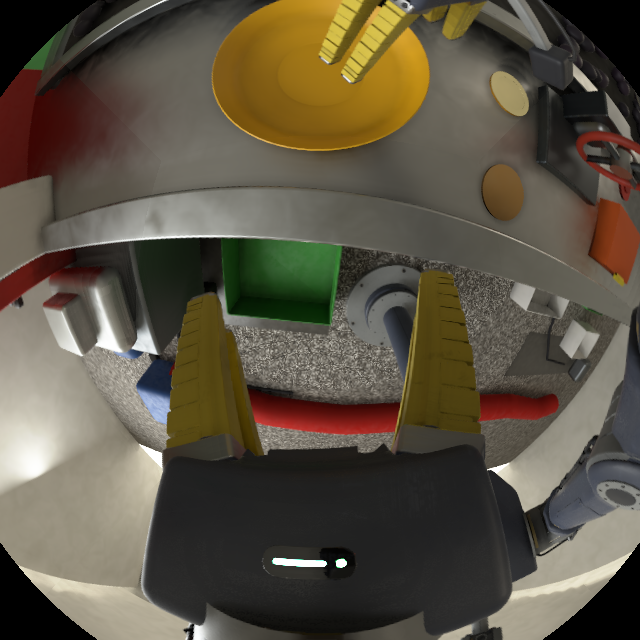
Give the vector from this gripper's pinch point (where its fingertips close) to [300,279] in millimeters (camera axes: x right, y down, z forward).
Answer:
(-107, -215, 1132)

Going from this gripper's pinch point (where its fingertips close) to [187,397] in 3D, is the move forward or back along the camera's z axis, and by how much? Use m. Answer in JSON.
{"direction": "back", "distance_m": 0.075}

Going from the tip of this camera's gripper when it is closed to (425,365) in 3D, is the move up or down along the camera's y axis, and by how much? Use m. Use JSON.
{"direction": "down", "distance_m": 0.023}

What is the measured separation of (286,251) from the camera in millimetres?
1196

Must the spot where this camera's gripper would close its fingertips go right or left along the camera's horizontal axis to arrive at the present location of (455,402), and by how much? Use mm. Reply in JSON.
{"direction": "right", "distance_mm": 40}

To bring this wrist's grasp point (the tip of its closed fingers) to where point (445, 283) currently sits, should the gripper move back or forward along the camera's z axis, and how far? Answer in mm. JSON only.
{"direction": "back", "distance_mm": 36}

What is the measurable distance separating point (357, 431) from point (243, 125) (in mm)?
1903

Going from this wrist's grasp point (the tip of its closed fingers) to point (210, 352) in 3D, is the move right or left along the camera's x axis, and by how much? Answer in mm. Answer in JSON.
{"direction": "left", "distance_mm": 46}

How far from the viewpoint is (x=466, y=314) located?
1362 mm

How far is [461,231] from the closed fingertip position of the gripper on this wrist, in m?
0.250

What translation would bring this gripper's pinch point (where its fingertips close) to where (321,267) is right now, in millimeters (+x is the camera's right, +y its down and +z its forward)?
(8, -274, 1091)

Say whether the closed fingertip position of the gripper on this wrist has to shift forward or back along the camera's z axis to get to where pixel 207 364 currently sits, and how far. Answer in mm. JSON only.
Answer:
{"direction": "back", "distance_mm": 62}

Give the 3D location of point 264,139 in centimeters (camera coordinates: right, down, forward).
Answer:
(-6.7, -21.6, 21.8)

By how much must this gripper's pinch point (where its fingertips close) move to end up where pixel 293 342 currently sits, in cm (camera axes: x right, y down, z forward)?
(-17.3, 15.5, 137.5)

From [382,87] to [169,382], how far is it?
6.275 ft

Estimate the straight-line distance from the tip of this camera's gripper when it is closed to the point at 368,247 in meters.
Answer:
0.173

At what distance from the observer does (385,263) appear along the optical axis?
1.221 m

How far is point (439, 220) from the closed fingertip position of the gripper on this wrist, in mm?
226

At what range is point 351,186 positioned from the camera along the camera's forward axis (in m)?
0.296

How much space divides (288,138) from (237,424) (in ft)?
1.020
